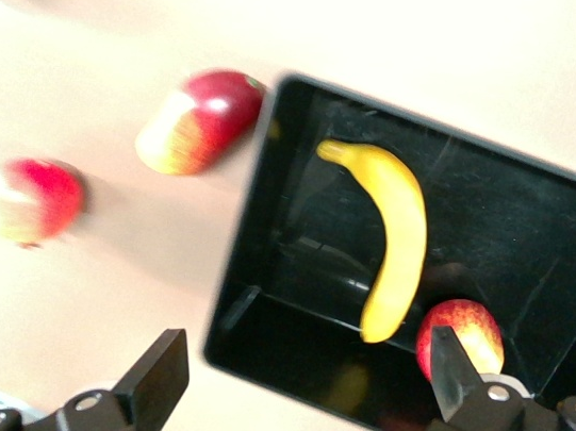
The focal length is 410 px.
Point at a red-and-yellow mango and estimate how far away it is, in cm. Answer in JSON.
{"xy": [196, 119], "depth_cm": 31.7}
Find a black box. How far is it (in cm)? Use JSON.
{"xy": [547, 250], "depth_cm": 35.9}
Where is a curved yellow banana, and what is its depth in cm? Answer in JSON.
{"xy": [395, 239], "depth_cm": 33.7}
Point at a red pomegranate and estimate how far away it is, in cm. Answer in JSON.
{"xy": [37, 198], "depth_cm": 36.3}
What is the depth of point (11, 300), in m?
0.476
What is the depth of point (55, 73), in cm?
38.4
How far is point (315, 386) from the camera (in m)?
0.336
